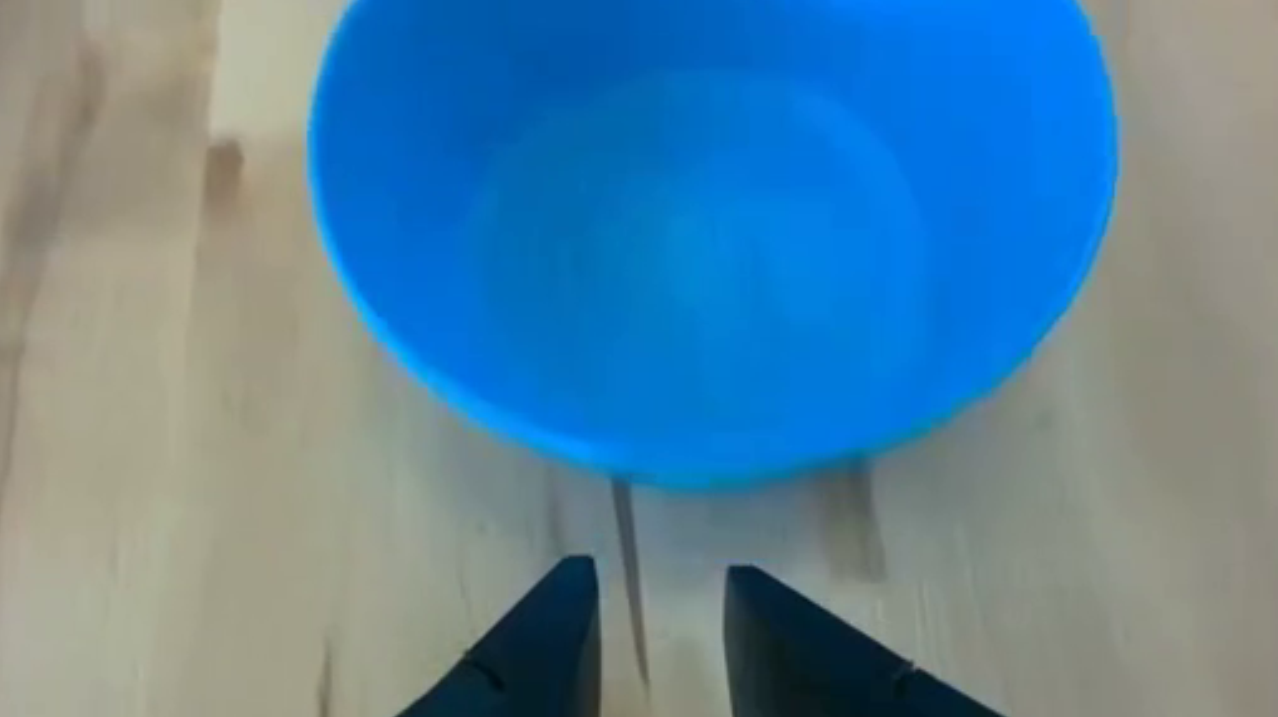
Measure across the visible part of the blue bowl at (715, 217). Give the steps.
Physical size ≈ 10.8 cm
Edges: (328, 240), (1098, 240)
Size in pixels = 1098 - 328 = 770 px
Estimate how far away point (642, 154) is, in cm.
16.6
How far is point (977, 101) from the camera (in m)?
0.138
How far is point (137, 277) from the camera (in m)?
0.170
